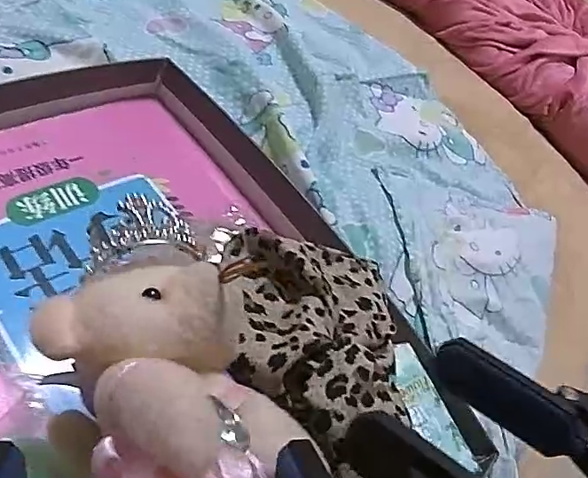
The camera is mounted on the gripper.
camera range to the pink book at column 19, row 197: 24 cm
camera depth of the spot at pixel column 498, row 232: 42 cm
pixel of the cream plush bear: column 169, row 427
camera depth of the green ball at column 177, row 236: no green ball in this image
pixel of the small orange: no small orange in this image
